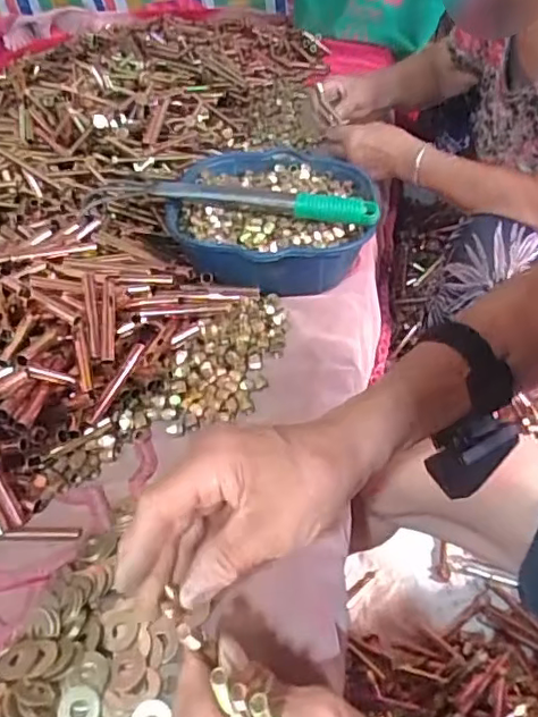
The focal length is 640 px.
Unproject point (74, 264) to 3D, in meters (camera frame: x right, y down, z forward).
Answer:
(-0.190, -0.092, 0.615)

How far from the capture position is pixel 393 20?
1.30 m

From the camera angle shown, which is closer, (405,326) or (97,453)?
(97,453)

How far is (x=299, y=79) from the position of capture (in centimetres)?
122.0

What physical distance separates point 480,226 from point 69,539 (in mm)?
556

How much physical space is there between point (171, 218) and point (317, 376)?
237 millimetres

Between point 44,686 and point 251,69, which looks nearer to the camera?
point 44,686

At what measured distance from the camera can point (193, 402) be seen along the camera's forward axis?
1.912ft

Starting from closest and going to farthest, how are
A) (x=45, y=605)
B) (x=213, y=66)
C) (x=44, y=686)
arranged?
(x=44, y=686) < (x=45, y=605) < (x=213, y=66)

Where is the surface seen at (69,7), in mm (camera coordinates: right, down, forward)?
(-469, -824, 1412)

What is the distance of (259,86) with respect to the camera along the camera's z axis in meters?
1.16

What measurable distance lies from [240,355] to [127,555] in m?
0.29

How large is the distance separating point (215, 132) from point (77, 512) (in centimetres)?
64.1

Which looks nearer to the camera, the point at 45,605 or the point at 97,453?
the point at 45,605

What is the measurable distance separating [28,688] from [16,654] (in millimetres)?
24

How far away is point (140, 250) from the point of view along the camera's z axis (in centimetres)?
66.7

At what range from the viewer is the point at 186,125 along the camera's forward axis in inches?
35.17

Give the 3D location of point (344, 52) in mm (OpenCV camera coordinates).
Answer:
(160, -646, 1286)

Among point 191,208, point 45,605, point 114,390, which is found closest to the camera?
point 45,605

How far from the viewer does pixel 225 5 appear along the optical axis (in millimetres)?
1454

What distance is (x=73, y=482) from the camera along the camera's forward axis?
1.752 ft

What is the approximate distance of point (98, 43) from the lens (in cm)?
122.6

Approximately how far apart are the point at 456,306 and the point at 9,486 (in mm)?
522
